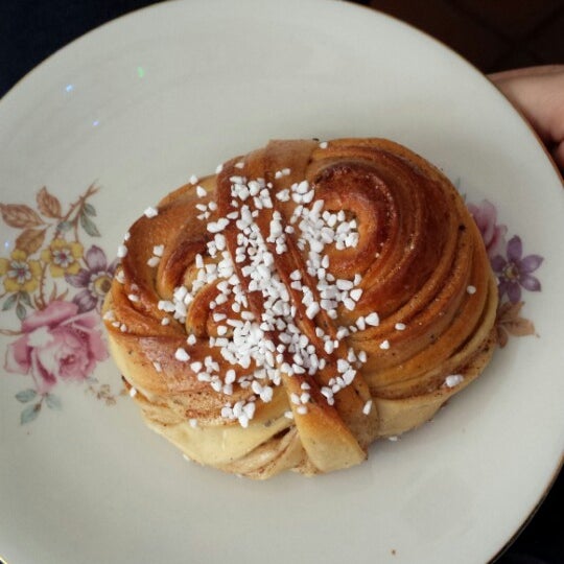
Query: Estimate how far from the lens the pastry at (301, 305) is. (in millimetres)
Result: 359 millimetres
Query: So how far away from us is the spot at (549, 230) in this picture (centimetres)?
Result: 39.7 centimetres
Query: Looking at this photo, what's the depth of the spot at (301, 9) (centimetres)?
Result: 42.1 centimetres
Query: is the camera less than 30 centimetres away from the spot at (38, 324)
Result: no
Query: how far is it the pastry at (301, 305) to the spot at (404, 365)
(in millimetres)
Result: 35 millimetres
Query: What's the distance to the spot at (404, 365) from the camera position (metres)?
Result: 0.366 metres
